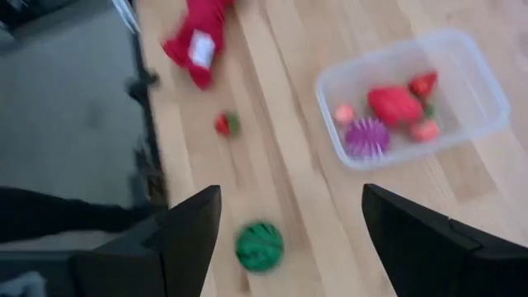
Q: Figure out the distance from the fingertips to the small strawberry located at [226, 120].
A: 289 millimeters
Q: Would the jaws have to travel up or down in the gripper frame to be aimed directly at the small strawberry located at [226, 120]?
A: down
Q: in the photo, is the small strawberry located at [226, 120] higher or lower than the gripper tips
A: higher
